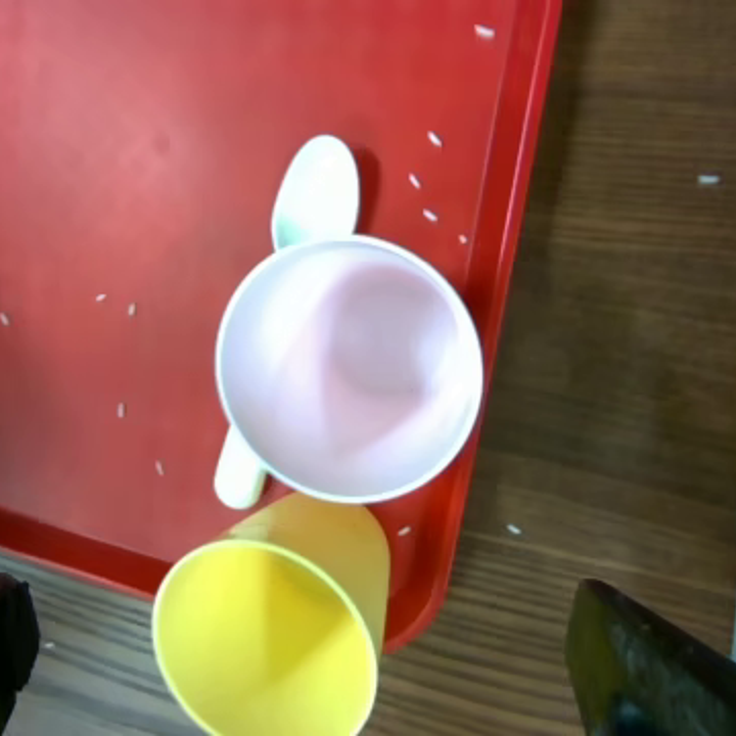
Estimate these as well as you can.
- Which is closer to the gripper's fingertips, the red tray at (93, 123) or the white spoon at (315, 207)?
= white spoon
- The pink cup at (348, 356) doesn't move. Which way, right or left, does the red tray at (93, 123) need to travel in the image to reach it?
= right
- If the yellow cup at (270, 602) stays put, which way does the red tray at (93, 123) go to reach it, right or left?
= right
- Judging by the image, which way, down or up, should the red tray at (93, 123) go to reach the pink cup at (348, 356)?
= down
